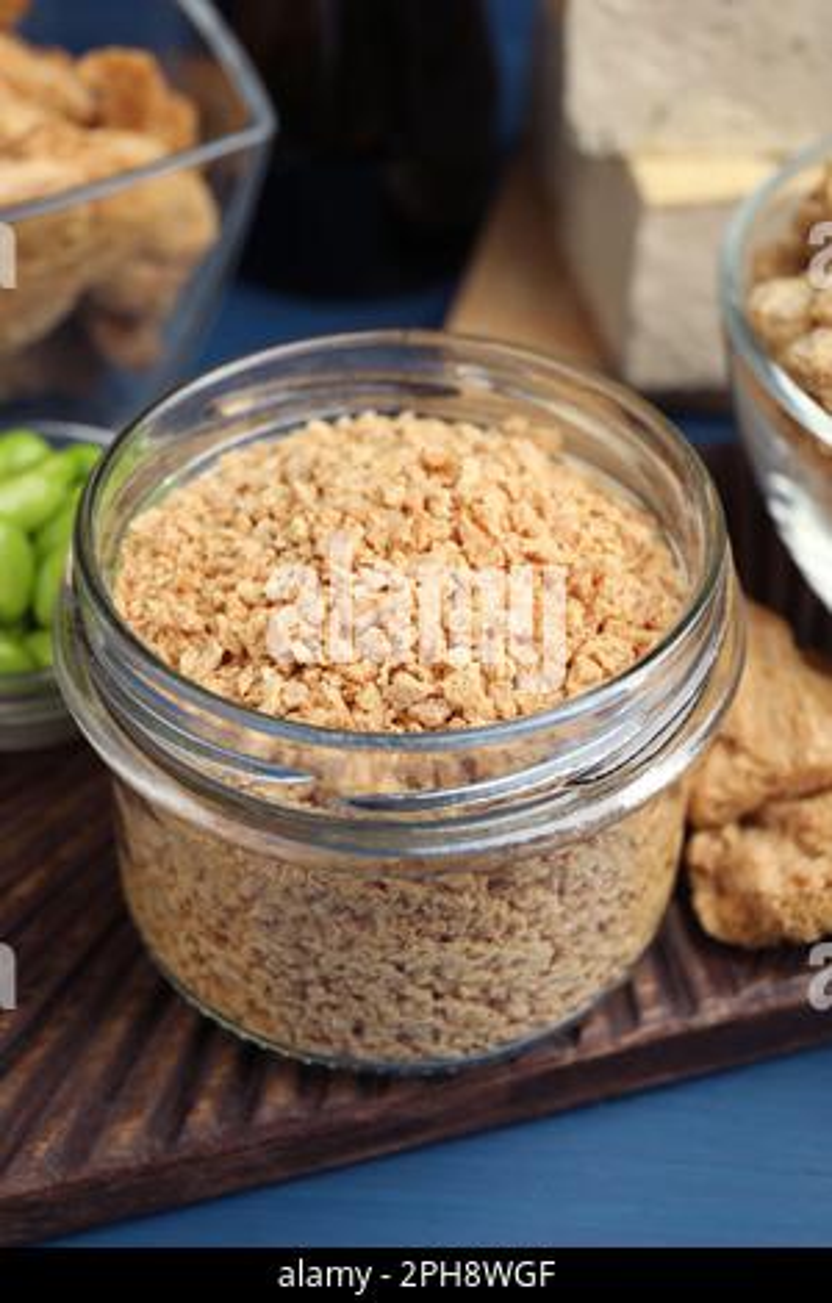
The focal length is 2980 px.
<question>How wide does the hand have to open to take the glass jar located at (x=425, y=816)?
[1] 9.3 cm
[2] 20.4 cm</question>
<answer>[1] 9.3 cm</answer>
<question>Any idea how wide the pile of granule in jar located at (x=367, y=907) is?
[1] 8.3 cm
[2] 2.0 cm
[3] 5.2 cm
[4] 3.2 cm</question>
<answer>[1] 8.3 cm</answer>
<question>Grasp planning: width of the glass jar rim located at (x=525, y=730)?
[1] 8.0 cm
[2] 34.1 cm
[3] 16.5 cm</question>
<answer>[1] 8.0 cm</answer>
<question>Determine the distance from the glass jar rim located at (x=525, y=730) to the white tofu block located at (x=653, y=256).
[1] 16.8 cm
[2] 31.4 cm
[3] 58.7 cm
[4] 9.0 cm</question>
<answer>[1] 16.8 cm</answer>
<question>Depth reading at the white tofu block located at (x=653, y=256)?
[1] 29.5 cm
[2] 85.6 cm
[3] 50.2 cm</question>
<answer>[3] 50.2 cm</answer>
